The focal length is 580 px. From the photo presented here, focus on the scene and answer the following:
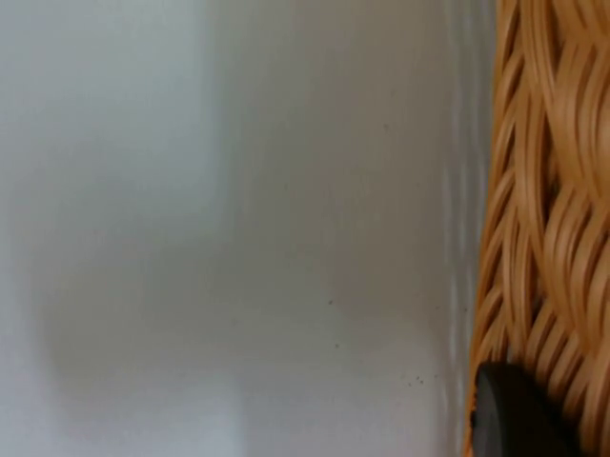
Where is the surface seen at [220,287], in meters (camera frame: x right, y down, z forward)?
(-0.018, 0.010, 0.120)

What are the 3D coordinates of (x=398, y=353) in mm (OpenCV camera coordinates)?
(22, 28, 141)

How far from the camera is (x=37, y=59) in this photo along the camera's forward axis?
0.327 ft

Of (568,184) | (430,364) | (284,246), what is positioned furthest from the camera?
(430,364)

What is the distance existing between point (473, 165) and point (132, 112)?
0.077 metres

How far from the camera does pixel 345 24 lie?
0.120m

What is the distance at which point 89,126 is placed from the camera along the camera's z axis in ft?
0.343

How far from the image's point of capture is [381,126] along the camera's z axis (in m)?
0.128

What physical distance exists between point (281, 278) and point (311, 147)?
1.13 inches

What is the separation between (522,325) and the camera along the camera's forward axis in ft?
0.369

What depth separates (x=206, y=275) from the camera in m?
0.119

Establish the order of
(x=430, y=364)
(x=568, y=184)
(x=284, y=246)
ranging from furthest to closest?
1. (x=430, y=364)
2. (x=284, y=246)
3. (x=568, y=184)

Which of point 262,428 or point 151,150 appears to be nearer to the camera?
point 151,150

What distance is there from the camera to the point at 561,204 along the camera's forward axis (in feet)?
0.330

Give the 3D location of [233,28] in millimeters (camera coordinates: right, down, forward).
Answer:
(-14, -40, 112)

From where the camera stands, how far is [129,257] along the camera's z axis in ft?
0.366

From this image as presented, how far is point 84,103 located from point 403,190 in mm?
69

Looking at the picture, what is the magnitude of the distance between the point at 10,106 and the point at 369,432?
0.341 ft

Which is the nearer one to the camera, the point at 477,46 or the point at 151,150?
the point at 151,150

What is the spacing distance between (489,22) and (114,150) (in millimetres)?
84

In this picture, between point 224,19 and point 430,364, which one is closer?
point 224,19

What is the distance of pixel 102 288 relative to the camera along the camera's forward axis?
11.1 centimetres

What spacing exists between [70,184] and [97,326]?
27mm
